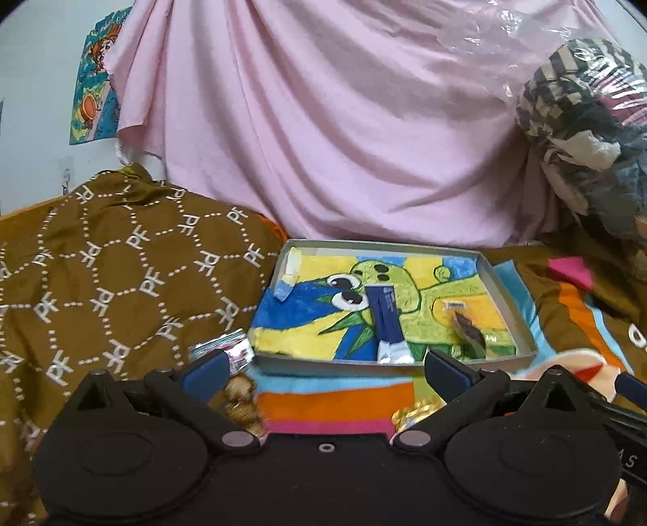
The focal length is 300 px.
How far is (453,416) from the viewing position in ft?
0.222

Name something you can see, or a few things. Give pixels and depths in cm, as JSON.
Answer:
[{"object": "brown cloth", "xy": [121, 274], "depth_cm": 30.9}, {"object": "painted tray", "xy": [507, 299], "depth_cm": 40.1}, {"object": "navy packet", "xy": [386, 313], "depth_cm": 39.9}, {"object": "plain pink sheet", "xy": [343, 134], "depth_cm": 50.5}]

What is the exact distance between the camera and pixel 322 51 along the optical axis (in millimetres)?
452

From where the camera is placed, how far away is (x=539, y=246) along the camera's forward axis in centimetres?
48.5

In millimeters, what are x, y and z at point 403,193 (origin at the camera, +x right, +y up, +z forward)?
(142, 159, 533)

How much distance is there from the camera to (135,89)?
42.1 cm

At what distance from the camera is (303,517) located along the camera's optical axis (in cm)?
3.9

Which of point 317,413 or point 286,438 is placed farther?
point 317,413

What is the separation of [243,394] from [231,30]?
614 millimetres

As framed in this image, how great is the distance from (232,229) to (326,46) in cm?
39.2

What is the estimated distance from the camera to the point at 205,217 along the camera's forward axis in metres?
0.388

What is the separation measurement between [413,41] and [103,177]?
63.2 centimetres

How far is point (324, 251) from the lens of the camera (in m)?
0.517

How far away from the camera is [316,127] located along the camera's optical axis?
0.510 metres

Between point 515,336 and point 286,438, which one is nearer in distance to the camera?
point 286,438

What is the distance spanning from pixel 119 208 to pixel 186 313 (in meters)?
0.193

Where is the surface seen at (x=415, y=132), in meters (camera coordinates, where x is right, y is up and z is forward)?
(0.170, 0.283, 0.515)

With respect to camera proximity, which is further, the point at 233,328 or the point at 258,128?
the point at 258,128
